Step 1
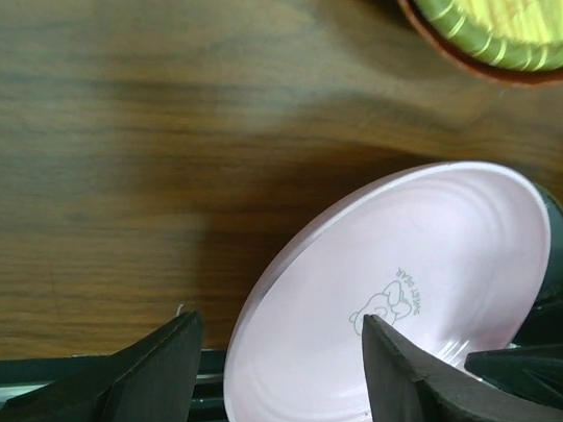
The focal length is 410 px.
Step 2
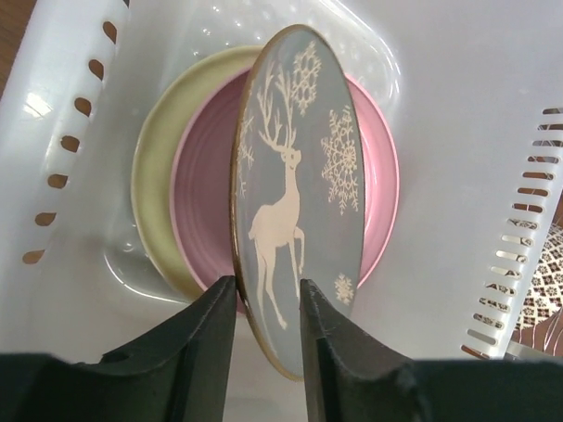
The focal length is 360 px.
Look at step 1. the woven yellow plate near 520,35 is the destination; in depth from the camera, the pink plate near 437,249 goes closer
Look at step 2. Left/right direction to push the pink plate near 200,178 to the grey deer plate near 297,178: right.
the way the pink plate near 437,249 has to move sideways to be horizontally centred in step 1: left.
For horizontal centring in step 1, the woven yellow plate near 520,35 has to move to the left.
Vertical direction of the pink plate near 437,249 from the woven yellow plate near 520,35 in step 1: down
